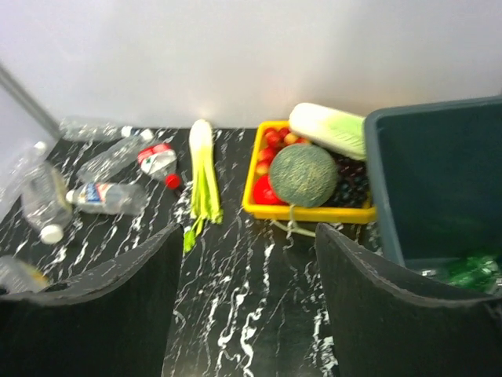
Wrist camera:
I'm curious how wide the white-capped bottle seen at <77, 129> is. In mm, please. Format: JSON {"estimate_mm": 67}
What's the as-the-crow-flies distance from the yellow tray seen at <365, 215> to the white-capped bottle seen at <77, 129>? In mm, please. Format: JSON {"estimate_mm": 847}
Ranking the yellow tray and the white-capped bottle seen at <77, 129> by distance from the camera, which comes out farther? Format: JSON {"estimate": "white-capped bottle"}
